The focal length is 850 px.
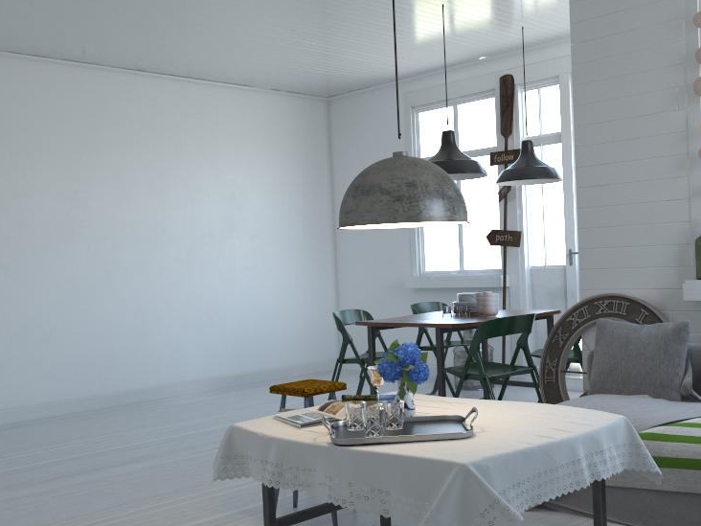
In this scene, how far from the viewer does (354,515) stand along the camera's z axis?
4.77 meters

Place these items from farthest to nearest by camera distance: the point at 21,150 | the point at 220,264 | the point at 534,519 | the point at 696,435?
1. the point at 220,264
2. the point at 21,150
3. the point at 534,519
4. the point at 696,435

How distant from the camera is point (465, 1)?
7.48m

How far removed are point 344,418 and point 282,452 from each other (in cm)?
41

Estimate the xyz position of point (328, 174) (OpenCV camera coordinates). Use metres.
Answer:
(-0.29, -1.19, 11.55)

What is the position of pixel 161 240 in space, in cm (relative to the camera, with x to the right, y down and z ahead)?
(-215, -26, 977)

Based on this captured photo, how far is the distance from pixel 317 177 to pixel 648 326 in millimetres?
6763

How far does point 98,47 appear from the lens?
28.2 feet

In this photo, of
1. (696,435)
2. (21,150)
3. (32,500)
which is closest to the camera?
(696,435)

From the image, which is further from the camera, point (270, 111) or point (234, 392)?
point (270, 111)

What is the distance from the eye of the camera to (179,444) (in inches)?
277

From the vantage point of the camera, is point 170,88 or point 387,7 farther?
point 170,88

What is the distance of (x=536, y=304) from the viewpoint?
9257mm

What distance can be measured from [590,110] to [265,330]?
5788mm

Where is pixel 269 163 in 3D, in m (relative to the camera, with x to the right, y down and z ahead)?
(-1.02, -1.26, 10.86)

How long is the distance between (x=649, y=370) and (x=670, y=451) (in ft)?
3.09

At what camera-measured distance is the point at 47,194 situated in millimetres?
8885

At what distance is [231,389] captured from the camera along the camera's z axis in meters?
10.1

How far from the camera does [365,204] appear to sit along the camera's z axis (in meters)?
3.60

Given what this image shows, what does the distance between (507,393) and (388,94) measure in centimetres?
416

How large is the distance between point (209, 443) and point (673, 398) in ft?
12.4

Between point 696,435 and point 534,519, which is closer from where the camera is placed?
point 696,435

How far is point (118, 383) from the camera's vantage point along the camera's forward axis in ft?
30.6
